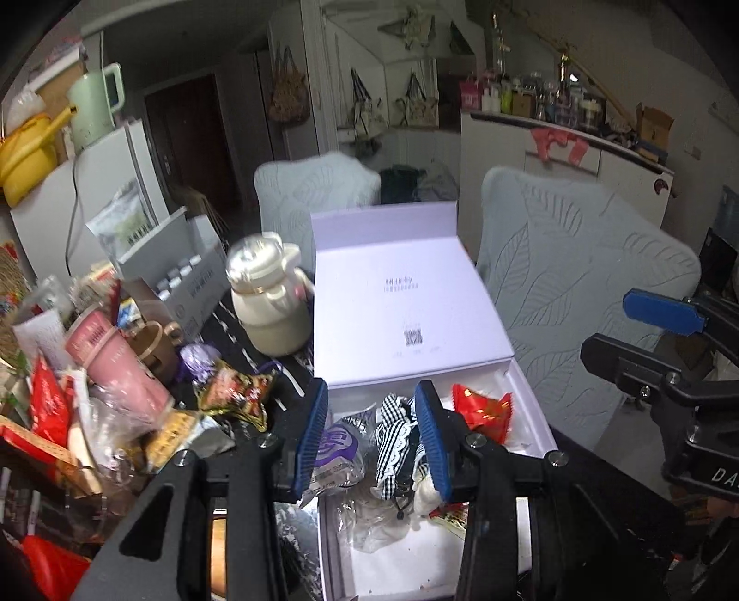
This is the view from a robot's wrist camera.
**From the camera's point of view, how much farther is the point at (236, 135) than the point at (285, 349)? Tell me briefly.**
In this image, the point at (236, 135) is behind the point at (285, 349) by roughly 90 inches.

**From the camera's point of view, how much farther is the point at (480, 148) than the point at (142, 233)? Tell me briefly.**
In this image, the point at (480, 148) is behind the point at (142, 233) by roughly 34 inches.

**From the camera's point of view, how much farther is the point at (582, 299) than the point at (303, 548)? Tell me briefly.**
In this image, the point at (582, 299) is behind the point at (303, 548) by roughly 7 inches.

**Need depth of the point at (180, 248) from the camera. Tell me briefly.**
Measured from the camera, the point at (180, 248) is 19 inches away.

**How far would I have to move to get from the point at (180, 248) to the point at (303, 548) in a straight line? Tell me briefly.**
Measured in 3D, the distance from the point at (180, 248) to the point at (303, 548) is 22 inches.

